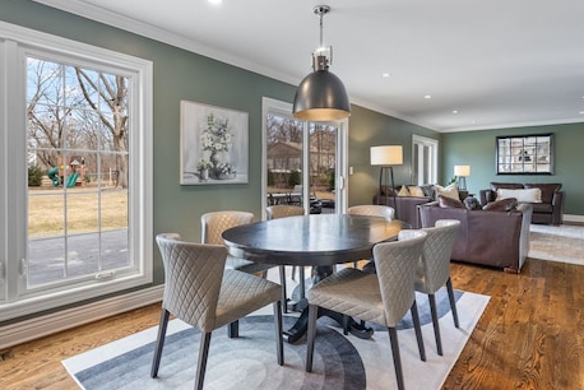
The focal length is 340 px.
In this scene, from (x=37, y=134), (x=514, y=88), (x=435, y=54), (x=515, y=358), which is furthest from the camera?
(x=514, y=88)

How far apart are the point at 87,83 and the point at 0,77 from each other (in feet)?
1.77

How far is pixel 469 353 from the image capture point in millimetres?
2159

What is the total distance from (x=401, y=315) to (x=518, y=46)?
2.97 m

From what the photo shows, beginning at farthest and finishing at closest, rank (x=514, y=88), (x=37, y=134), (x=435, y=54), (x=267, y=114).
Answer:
(x=514, y=88)
(x=267, y=114)
(x=435, y=54)
(x=37, y=134)

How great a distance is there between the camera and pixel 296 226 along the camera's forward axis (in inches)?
97.8

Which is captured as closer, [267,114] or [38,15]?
[38,15]

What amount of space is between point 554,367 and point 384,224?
1.29 m

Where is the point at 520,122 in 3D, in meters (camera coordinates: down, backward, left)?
(-1.79, -7.89, -5.66)

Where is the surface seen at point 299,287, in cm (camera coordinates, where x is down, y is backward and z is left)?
(90, -337, -8)

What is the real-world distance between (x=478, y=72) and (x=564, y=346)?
313 centimetres

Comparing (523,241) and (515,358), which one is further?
(523,241)

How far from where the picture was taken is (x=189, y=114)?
3.19m

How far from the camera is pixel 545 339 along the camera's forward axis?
2293mm

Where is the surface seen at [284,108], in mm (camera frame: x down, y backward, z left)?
(-1113, -4240, 81)

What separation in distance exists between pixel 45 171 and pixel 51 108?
458 mm

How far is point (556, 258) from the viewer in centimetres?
435

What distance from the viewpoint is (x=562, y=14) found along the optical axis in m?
2.41

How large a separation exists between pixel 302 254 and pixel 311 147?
328 cm

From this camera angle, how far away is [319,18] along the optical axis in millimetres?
2605

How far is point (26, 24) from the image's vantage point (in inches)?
89.9

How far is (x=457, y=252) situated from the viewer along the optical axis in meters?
4.14

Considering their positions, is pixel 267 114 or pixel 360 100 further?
pixel 360 100
